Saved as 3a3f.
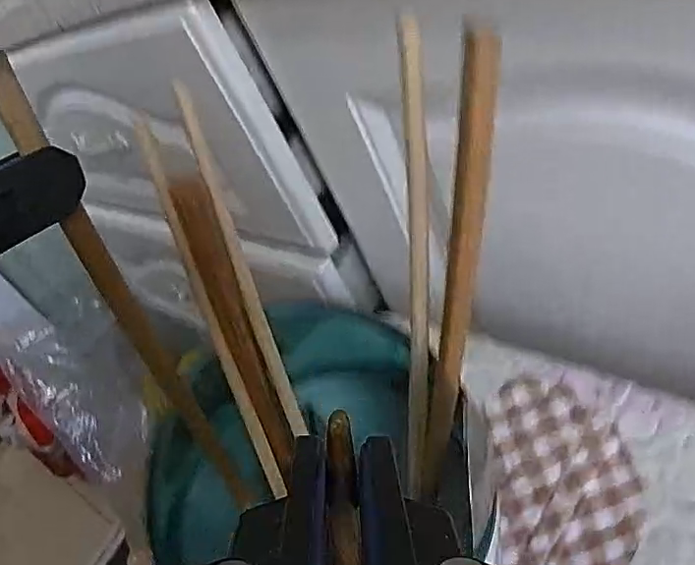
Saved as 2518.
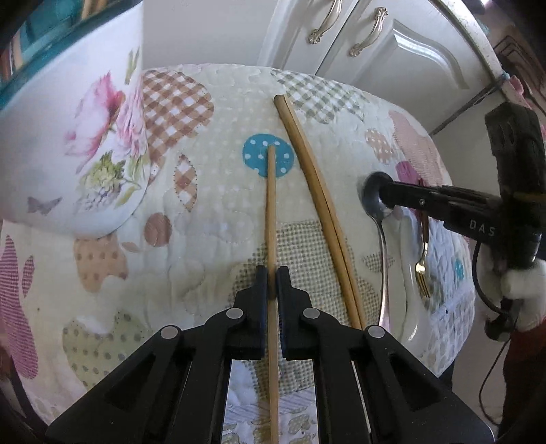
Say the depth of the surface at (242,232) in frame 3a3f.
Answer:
The distance between the lens and the surface at (242,232) in frame 3a3f is 0.509 m.
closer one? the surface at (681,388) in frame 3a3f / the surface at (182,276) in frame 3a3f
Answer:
For the surface at (681,388) in frame 3a3f versus the surface at (182,276) in frame 3a3f, closer to the camera is the surface at (681,388) in frame 3a3f.
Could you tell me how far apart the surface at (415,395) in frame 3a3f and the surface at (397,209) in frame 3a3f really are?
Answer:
From the surface at (415,395) in frame 3a3f to the surface at (397,209) in frame 3a3f it is 0.233 m.
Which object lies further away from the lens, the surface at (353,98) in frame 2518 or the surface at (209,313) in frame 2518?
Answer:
Between the surface at (353,98) in frame 2518 and the surface at (209,313) in frame 2518, the object deeper in the scene is the surface at (353,98) in frame 2518.
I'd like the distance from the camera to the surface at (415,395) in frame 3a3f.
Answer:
The surface at (415,395) in frame 3a3f has a depth from the camera of 0.189 m.
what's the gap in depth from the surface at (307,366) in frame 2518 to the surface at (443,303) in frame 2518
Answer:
Subtracting the depth of the surface at (307,366) in frame 2518 from that of the surface at (443,303) in frame 2518 gives 0.050 m.
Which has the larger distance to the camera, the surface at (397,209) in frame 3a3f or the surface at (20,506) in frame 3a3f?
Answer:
Of the pair the surface at (397,209) in frame 3a3f and the surface at (20,506) in frame 3a3f, the one farther out is the surface at (20,506) in frame 3a3f.
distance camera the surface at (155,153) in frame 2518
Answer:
The estimated depth of the surface at (155,153) in frame 2518 from the camera is 0.132 m.
